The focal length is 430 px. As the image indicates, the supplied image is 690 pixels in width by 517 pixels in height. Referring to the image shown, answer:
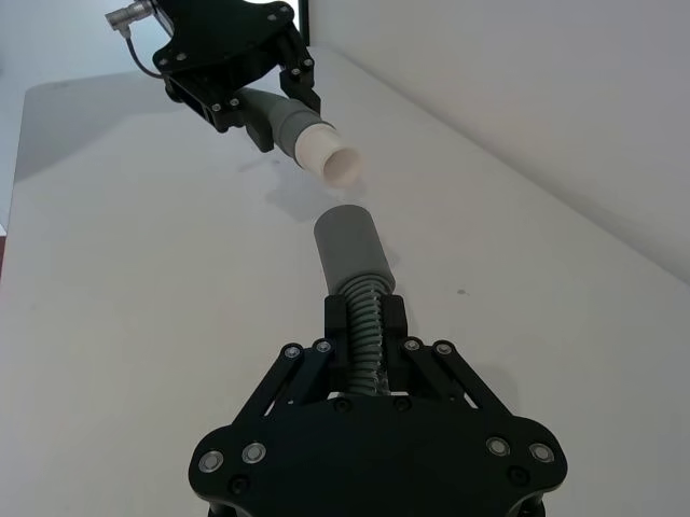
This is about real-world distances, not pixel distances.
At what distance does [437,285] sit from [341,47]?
594 millimetres

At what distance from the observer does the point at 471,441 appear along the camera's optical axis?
102 millimetres

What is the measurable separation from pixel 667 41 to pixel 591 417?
26.3cm

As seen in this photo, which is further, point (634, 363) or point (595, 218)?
point (595, 218)

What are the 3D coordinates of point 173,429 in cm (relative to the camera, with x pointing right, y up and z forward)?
(-9.8, -9.6, 23.6)

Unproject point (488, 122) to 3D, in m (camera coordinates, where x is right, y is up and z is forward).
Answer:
(0.162, 0.156, 0.483)

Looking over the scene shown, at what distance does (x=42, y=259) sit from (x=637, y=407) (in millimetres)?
441

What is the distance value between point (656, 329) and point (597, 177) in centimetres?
15.8

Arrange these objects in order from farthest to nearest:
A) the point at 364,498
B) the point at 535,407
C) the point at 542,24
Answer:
the point at 542,24, the point at 535,407, the point at 364,498

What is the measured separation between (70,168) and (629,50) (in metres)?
0.536

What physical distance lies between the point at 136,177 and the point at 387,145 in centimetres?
27.1

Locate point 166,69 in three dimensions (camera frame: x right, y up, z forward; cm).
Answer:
(-9.6, 10.0, 22.3)

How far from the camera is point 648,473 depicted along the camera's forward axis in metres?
0.211

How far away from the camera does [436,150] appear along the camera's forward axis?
46.7cm

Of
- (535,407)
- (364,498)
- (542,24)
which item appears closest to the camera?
(364,498)

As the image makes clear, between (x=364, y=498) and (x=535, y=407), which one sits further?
(x=535, y=407)

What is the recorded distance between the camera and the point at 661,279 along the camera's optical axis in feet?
1.005

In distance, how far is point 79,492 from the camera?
0.689ft

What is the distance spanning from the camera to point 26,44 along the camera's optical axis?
0.762m

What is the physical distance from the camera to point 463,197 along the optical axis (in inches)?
15.59

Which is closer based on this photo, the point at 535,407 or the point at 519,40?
the point at 535,407

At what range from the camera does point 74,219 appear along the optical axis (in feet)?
1.274

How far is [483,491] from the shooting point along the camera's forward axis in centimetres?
9.0
